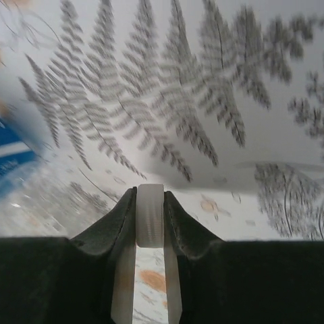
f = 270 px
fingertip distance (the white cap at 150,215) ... 18 millimeters
